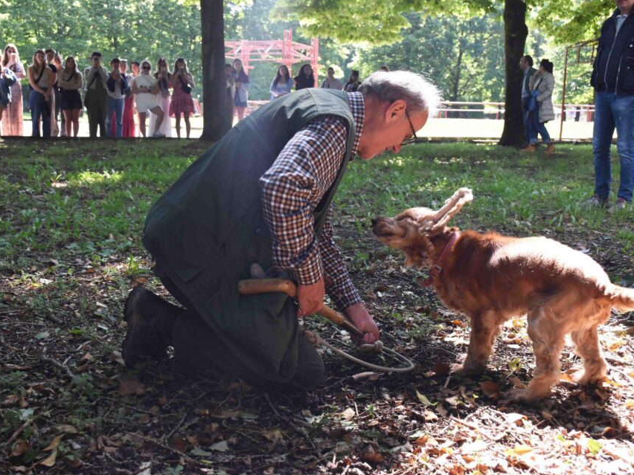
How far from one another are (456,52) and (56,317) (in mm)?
61900

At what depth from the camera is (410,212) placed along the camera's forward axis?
13.9 feet

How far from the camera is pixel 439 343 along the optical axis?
4.54m

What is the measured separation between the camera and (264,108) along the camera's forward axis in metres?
3.38

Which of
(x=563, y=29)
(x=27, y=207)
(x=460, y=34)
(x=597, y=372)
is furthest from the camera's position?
(x=460, y=34)

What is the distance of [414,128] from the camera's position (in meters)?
3.41

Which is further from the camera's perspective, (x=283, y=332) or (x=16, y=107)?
(x=16, y=107)

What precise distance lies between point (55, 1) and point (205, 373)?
50175mm

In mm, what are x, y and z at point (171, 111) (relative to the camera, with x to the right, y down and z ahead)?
(-4089, -3533, 18404)

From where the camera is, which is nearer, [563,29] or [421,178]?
[421,178]

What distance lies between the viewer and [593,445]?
10.5 ft

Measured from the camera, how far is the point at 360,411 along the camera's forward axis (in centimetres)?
357

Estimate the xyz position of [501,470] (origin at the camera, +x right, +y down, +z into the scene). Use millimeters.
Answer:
(839, 1066, 3031)

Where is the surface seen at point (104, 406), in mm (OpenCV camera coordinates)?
(-1099, 878, 3357)

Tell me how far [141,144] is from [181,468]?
12.2 meters

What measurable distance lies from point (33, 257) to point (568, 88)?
60.2 m

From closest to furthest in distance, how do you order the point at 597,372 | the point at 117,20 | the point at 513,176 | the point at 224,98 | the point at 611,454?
the point at 611,454 < the point at 597,372 < the point at 513,176 < the point at 224,98 < the point at 117,20

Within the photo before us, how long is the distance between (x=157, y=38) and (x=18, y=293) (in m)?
51.3

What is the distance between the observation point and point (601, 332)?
464cm

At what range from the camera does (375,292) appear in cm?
542

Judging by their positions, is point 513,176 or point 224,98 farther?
point 224,98

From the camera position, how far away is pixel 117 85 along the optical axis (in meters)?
17.2

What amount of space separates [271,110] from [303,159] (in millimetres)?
487
